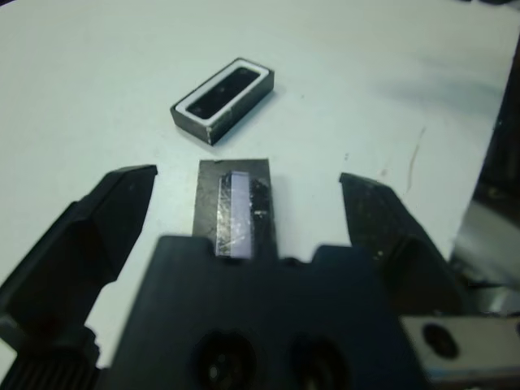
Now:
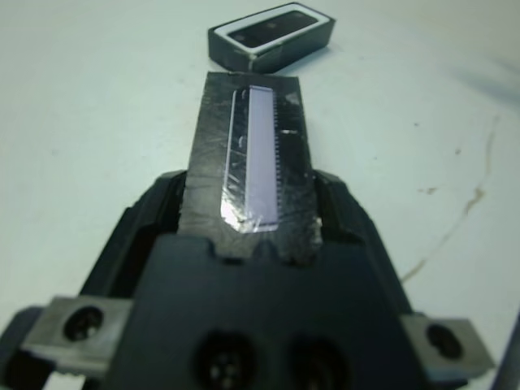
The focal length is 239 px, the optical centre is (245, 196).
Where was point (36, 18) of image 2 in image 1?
[27, 113]
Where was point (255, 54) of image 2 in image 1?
[210, 126]
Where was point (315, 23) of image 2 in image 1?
[257, 78]
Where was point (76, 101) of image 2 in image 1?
[81, 192]
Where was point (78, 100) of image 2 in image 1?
[82, 191]
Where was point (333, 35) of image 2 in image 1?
[277, 76]
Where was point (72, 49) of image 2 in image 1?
[66, 142]
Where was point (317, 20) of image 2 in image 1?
[258, 74]
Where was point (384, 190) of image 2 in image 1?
[322, 220]
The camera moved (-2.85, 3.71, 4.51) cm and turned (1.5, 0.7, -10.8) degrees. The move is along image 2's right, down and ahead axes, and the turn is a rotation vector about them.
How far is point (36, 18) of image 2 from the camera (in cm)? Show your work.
Match in image 1: (27, 113)
Lens distortion: too large to triangulate
Depth ≈ 20.9 cm
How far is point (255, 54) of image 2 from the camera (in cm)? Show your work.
Match in image 1: (210, 126)
Lens distortion: small
Corrected for the turn = (210, 126) rotated by (-1.5, -0.7, 10.8) degrees = (220, 127)
Disparity in y = 127 - 54 = 73 px
Pixels from centre = 127 - 196 = -69 px
Depth = (focal length × move down - pixels from centre × move ahead) / disparity = (239 × 3.71 - (-69) × 4.51) / 73 = (886.69 - (-311.19)) / 73 = 1197.88 / 73 = 16.4 cm
